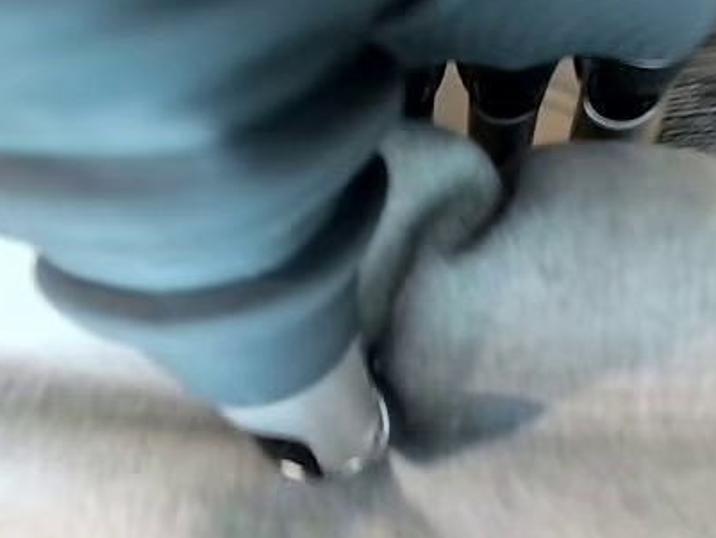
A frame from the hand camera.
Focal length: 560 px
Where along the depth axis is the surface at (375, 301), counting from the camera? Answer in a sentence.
The surface at (375, 301) has a depth from the camera of 9.7 cm.
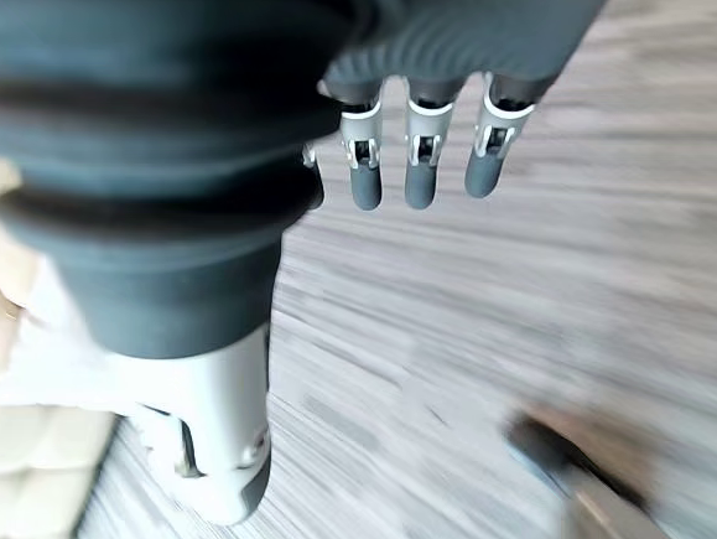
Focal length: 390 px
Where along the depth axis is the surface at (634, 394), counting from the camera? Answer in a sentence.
The surface at (634, 394) has a depth from the camera of 52.4 cm.
